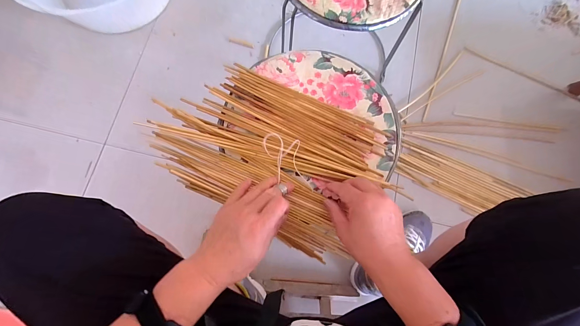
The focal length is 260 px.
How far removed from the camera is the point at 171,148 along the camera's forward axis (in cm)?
40.1

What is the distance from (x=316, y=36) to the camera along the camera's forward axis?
2.710 ft

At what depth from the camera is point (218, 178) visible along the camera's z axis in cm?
39.1

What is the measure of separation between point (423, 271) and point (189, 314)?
9.92 inches

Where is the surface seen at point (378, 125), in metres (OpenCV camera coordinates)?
(0.142, -0.060, 0.423)

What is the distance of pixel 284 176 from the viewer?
388 mm

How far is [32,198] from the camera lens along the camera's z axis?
0.314 m

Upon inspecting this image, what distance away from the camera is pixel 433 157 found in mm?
730

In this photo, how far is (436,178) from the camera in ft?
2.369

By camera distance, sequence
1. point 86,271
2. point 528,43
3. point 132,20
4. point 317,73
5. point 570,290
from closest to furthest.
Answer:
point 570,290 → point 86,271 → point 317,73 → point 132,20 → point 528,43

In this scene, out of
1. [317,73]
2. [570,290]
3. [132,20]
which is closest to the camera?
[570,290]

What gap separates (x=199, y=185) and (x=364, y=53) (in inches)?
26.17

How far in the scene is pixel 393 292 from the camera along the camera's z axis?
279 millimetres

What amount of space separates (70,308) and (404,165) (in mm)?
729

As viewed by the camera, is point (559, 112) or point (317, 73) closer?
point (317, 73)

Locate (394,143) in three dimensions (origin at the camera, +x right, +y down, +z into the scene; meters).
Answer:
(0.166, -0.031, 0.418)

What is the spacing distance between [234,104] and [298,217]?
8.01 inches

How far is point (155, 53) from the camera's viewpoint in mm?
788

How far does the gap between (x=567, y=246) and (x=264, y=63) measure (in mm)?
457

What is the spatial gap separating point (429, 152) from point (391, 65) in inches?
10.98

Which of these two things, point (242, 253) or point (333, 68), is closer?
point (242, 253)

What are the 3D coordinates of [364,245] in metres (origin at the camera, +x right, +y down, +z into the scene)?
(0.085, 0.094, 0.300)

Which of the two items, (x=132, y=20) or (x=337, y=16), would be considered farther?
(x=132, y=20)
